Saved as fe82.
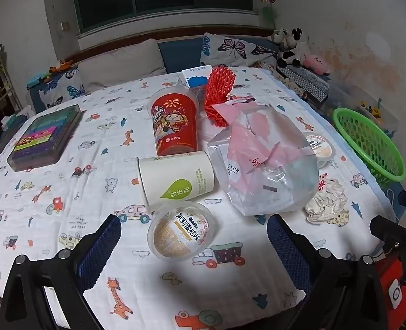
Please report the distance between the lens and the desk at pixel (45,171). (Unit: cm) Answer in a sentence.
From the lens, the desk at pixel (45,171) is about 28 centimeters away.
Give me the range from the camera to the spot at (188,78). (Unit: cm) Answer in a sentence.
The spot at (188,78) has a depth from the camera of 30 centimeters.
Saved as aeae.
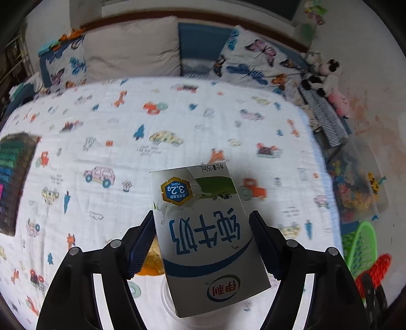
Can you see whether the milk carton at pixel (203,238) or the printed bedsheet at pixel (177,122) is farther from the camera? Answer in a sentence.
Given the milk carton at pixel (203,238) and the printed bedsheet at pixel (177,122), the farther one from the lens is the printed bedsheet.
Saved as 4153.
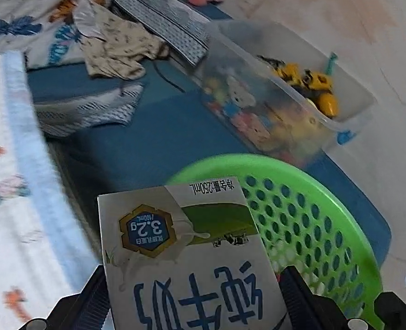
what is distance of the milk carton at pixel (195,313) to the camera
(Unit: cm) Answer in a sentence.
The depth of the milk carton at pixel (195,313) is 9 centimeters.
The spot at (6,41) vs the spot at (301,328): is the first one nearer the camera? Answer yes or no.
no
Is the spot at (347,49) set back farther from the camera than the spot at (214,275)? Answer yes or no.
yes
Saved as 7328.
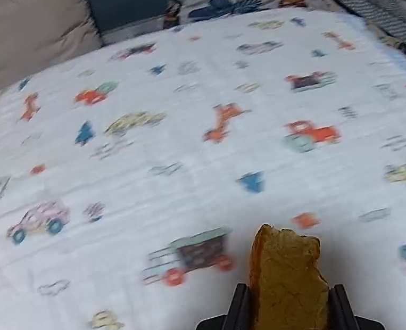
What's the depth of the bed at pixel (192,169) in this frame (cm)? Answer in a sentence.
The distance from the camera to the bed at pixel (192,169) comes out to 23 centimeters.
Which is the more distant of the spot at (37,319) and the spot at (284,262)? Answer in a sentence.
Between the spot at (37,319) and the spot at (284,262), the one lying at greater depth is the spot at (37,319).
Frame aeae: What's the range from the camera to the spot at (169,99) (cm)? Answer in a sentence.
Judging by eye, the spot at (169,99) is 27 centimeters from the camera.
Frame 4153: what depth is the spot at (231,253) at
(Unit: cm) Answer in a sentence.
The image puts the spot at (231,253) at a depth of 11 centimeters.
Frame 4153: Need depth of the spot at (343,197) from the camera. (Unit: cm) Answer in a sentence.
In camera coordinates, the spot at (343,197) has a depth of 76 centimeters.
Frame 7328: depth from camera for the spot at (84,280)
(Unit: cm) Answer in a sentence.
The distance between the lens and the spot at (84,280) is 18 centimeters.
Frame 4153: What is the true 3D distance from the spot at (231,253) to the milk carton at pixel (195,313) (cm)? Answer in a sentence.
Taking depth into account, the spot at (231,253) and the milk carton at pixel (195,313) are 3 centimeters apart.
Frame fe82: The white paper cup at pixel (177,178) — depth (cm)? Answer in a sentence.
The white paper cup at pixel (177,178) is at a depth of 19 centimeters.
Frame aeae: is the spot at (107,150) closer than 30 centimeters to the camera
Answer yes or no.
yes
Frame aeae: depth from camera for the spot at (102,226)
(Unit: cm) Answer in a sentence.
The camera sees the spot at (102,226) at a depth of 16 centimeters.
